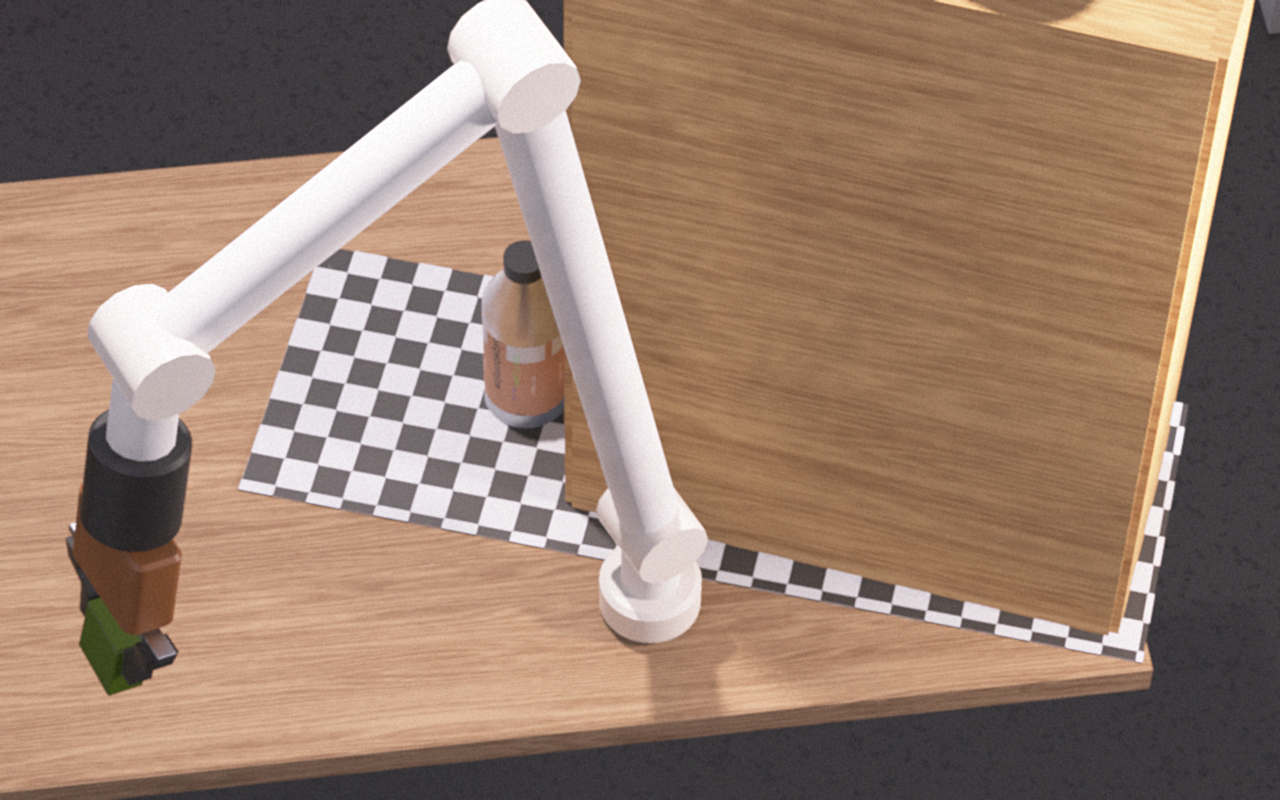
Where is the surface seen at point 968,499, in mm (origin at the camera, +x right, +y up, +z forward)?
(226, -69, 2854)

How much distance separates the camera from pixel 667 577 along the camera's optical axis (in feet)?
9.419

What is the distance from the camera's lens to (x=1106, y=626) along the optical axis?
2927 millimetres

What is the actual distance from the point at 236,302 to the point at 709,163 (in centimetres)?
37.3

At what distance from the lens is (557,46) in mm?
2391

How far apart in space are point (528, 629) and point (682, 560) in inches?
5.48

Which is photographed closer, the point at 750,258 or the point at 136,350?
the point at 136,350

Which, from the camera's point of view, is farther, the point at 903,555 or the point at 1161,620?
the point at 1161,620

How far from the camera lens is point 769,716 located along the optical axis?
2.905 meters

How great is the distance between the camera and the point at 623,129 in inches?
104.08

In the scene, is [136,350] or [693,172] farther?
[693,172]

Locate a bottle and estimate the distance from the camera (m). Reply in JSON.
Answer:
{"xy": [521, 344], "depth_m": 2.957}

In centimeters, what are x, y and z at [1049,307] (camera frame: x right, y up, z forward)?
(26.4, 6.0, 266.5)

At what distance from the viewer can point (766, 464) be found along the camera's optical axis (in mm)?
2888

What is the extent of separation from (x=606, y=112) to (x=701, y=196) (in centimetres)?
8.9

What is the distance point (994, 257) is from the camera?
2641 millimetres

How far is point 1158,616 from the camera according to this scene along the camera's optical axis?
399.9 cm

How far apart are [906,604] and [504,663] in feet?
0.951
